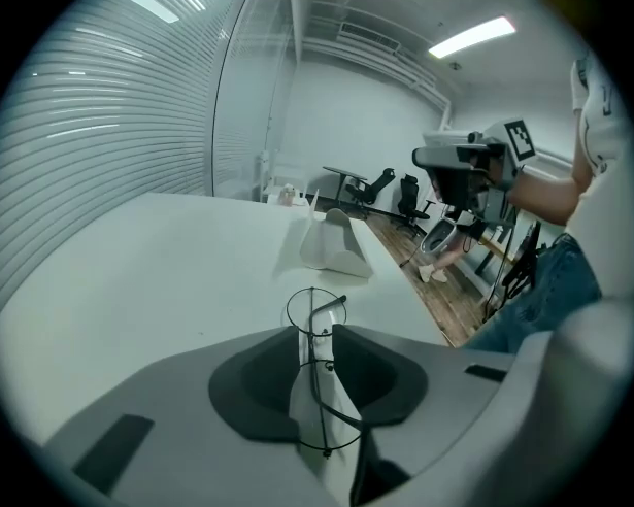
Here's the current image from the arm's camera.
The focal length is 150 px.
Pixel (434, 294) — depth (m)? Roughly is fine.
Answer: From the viewpoint of this photo, pixel (434, 294) is 1.4 metres away.
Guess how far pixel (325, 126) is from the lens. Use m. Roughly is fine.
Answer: The z-distance from the camera to pixel (325, 126) is 2.2 metres.
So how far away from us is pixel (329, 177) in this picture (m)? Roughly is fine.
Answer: Relative to the camera, pixel (329, 177) sits at a depth of 2.7 metres.
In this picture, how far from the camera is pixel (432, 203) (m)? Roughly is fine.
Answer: Relative to the camera, pixel (432, 203) sits at a depth of 2.5 metres.
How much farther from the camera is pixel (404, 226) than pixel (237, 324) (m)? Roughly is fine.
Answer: Taking pixel (237, 324) as the reference, pixel (404, 226) is farther away by 2.8 metres.
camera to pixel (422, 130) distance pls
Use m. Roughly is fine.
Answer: Pixel (422, 130) lies at roughly 2.3 metres from the camera.
